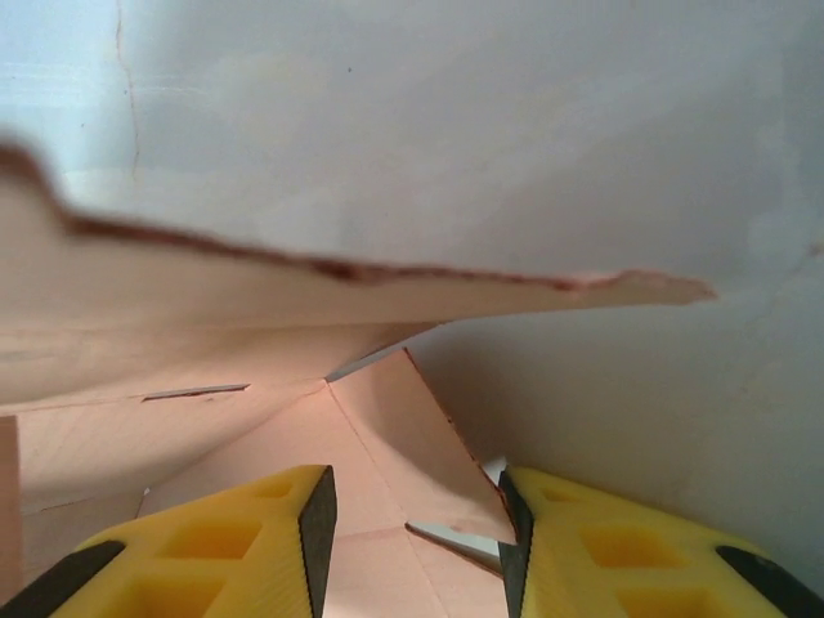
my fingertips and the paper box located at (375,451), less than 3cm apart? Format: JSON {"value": true}
